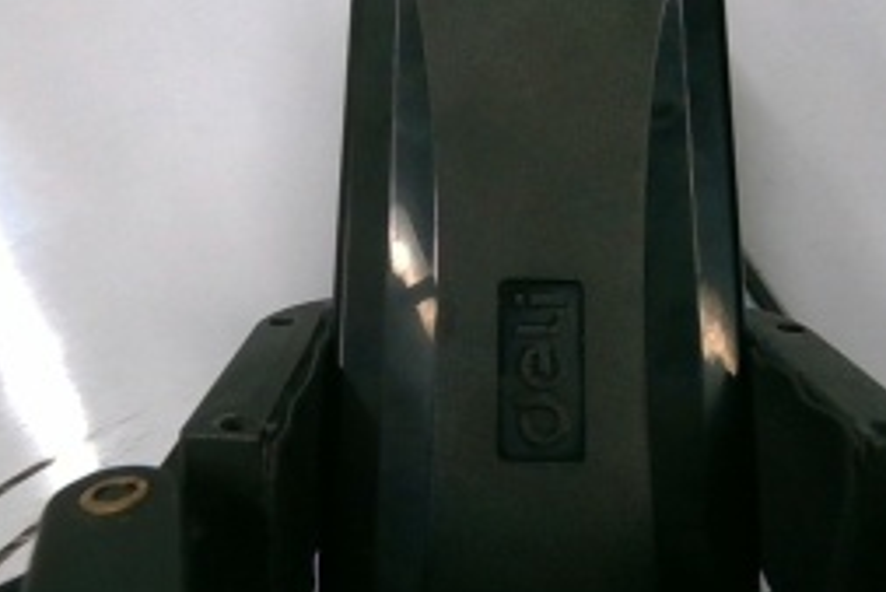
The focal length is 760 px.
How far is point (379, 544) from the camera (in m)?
0.074
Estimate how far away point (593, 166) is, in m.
0.083
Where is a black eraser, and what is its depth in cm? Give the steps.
Pixel: (537, 303)
Endpoints: (337, 313), (737, 313)
Size in pixels = 737 - 337 = 400 px
True size ~ 4.2 cm
Distance = focal length * true size / size in pixels = 760 * 4.2 / 400 = 8.0 cm
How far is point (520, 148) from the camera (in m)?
0.083
